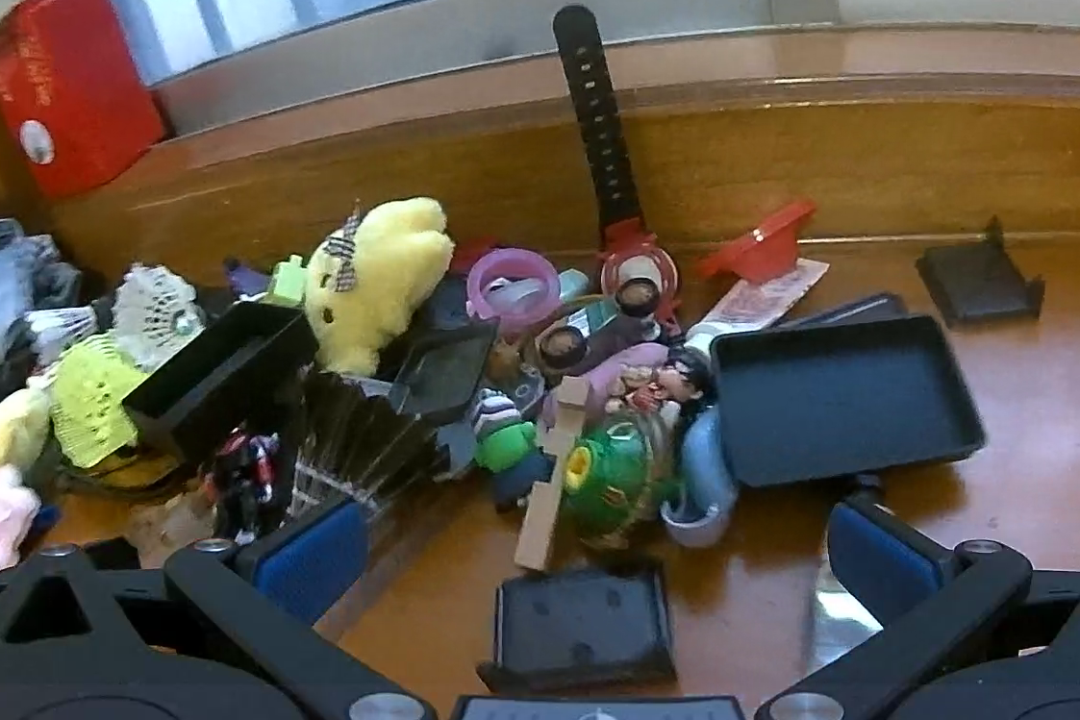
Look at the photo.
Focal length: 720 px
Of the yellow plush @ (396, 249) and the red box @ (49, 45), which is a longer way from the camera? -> The red box
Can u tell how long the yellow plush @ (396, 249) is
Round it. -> About 9 cm
